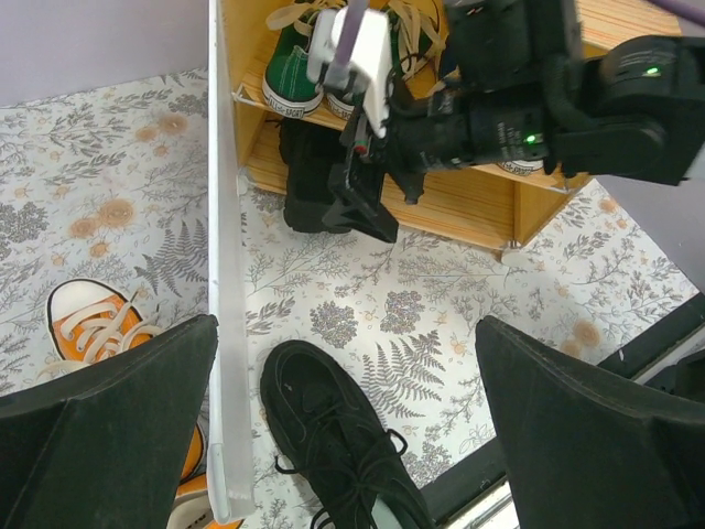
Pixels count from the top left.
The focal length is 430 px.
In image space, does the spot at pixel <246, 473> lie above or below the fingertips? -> Below
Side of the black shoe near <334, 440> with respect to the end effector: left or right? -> Left
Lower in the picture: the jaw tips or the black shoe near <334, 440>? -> The black shoe near <334, 440>
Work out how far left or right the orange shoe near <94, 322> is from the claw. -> Left 26.2 centimeters
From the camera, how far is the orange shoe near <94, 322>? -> 43.2 centimeters
